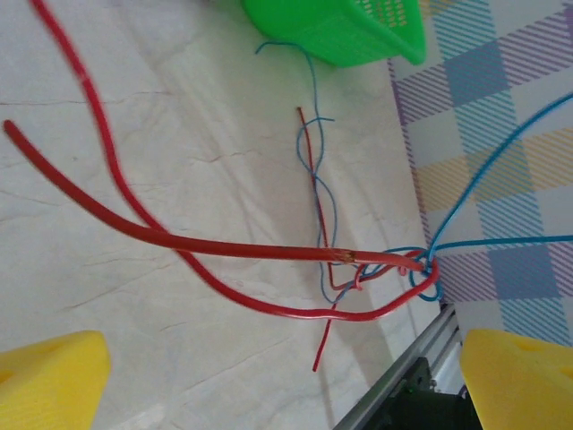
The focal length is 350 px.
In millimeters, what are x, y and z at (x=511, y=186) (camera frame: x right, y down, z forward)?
(388, -50, 587)

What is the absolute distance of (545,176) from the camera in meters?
0.559

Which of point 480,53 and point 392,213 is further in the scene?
point 480,53

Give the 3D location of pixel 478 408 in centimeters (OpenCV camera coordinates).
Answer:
(5.0, 4.8, 8.8)

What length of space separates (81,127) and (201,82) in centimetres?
10.3

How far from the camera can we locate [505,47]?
1.895 feet

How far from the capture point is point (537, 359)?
72 millimetres

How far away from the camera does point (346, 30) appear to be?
0.998ft

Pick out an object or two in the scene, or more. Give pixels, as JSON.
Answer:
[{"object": "knot", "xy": [421, 269]}]

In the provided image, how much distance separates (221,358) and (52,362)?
0.537 ft

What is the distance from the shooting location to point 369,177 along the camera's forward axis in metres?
0.463

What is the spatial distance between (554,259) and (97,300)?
0.659m

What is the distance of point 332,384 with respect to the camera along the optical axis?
31.3 centimetres

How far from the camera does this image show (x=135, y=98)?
0.213m

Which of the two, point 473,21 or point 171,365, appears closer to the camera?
point 171,365

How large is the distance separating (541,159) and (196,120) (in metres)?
0.574

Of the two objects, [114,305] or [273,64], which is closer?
[114,305]

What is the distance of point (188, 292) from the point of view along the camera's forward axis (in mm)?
216
